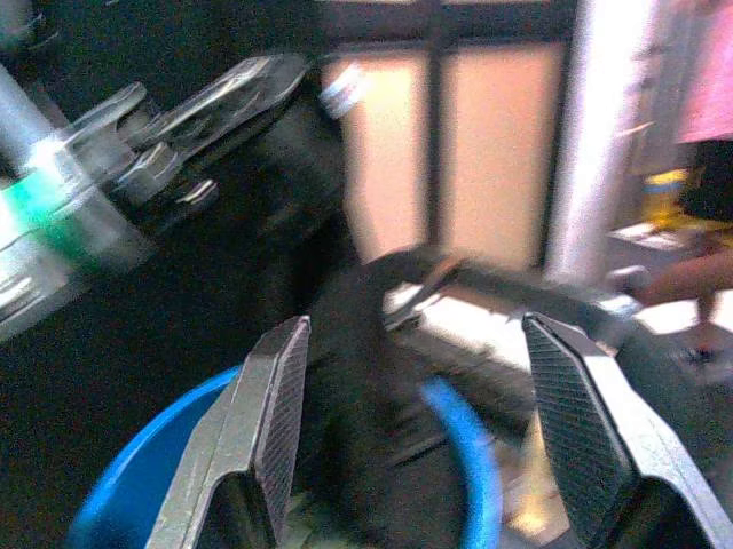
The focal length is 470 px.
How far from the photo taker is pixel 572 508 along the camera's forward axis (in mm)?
84

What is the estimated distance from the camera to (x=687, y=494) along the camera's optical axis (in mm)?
62

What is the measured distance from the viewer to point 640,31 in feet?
3.276

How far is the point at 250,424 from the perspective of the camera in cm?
7.3

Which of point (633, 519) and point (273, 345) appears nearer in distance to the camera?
point (633, 519)

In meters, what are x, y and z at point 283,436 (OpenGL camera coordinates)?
(-0.015, -0.030, -0.082)

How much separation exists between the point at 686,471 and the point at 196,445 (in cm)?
7.3

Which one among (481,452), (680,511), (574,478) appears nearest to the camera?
(680,511)

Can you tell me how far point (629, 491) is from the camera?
2.67 inches

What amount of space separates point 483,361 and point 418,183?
597 mm

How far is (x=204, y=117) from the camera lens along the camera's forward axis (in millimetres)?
182

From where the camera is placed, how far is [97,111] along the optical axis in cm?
18.3

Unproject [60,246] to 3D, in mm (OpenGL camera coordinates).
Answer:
(-116, 9, -173)

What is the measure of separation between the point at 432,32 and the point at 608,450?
91.1 cm

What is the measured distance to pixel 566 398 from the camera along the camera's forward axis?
8.7 centimetres

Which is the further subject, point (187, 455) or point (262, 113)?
point (262, 113)

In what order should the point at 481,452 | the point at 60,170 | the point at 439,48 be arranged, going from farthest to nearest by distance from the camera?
1. the point at 439,48
2. the point at 481,452
3. the point at 60,170

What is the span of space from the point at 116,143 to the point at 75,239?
4.0cm

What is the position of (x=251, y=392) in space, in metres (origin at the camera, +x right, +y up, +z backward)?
(-0.020, -0.021, -0.080)

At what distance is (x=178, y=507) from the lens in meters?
0.064

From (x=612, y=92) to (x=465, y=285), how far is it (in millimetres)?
821

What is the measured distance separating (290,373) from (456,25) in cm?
94.7

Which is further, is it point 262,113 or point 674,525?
point 262,113
